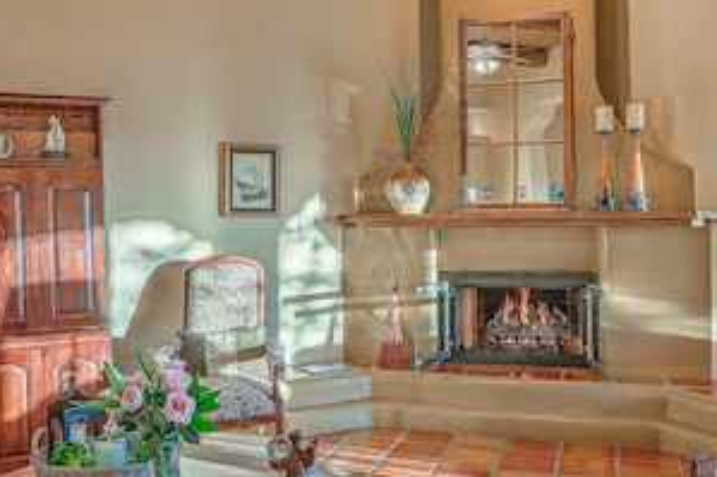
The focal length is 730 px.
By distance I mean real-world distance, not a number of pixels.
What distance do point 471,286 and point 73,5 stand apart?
10.4 ft

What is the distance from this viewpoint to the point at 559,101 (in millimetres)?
4933

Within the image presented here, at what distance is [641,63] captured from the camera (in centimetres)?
499

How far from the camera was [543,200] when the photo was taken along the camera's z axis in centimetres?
493

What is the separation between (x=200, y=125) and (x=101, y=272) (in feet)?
3.97

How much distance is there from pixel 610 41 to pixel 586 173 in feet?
3.52

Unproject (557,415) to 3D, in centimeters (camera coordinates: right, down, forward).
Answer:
(122, 108, 444)

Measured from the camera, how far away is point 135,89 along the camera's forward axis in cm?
463

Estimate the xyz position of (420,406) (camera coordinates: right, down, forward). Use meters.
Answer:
(0.41, 1.09, 4.75)

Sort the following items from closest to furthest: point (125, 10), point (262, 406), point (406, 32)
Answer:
point (262, 406)
point (125, 10)
point (406, 32)

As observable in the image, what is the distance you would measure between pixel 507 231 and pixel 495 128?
0.73 metres

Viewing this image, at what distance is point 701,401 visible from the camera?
416cm

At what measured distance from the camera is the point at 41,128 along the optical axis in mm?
4395

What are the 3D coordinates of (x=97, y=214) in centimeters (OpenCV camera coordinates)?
(-148, -14, 415)

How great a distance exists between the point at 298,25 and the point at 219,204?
4.60ft

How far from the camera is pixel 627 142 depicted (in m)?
4.84

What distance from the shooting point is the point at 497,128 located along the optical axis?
5.05m

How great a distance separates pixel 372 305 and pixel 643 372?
187cm

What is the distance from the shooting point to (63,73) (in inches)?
175

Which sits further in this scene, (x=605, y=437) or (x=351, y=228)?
(x=351, y=228)

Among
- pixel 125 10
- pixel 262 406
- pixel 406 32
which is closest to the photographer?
pixel 262 406

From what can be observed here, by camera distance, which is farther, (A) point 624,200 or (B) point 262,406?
(A) point 624,200
